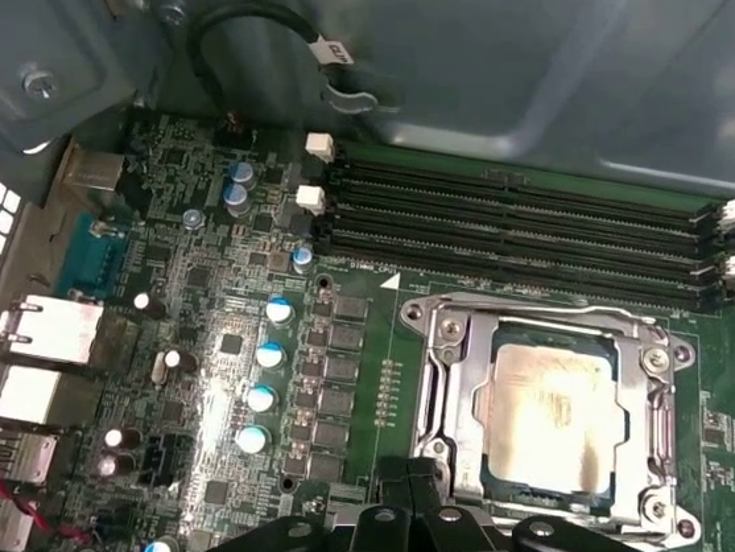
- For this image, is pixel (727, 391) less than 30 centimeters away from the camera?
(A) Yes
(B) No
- A
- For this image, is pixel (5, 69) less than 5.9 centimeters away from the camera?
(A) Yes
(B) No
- B
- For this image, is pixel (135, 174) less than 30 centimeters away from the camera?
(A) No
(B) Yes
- B
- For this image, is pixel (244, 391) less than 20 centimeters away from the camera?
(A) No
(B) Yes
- B
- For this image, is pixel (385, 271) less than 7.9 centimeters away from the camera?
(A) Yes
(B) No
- B
